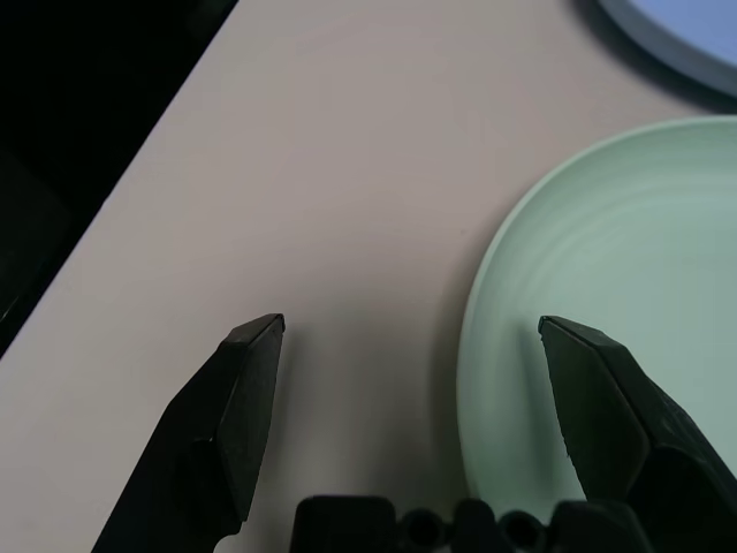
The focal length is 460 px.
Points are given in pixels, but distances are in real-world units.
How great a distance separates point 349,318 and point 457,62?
12.7 centimetres

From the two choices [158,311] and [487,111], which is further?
[487,111]

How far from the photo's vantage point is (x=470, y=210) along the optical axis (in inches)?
6.72

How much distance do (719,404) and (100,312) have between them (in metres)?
0.21

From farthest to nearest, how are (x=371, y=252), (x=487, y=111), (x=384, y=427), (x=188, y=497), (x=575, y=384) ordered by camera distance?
(x=487, y=111) → (x=371, y=252) → (x=384, y=427) → (x=575, y=384) → (x=188, y=497)

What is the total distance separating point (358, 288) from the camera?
0.524ft

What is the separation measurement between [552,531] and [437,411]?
0.274 ft

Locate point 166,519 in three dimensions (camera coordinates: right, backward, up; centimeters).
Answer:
(-2.9, -6.3, -3.3)

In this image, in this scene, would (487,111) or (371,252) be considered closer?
(371,252)

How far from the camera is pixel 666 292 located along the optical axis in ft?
0.51

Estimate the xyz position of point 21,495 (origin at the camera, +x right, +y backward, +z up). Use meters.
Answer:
(-0.109, -0.140, -0.067)

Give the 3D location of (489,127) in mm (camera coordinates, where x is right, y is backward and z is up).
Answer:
(50, -185, 64)

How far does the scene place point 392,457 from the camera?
138 mm

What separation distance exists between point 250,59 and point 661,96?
7.10 inches

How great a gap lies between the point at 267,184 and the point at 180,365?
0.07 metres

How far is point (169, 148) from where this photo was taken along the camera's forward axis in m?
0.19

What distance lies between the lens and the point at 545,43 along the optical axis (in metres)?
0.20

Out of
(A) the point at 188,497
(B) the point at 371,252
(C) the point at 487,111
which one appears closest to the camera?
(A) the point at 188,497

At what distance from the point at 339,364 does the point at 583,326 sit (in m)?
0.07

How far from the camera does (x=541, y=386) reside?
14.2cm

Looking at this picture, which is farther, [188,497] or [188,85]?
[188,85]

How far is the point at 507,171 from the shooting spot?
6.97 inches

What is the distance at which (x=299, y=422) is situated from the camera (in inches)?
5.65
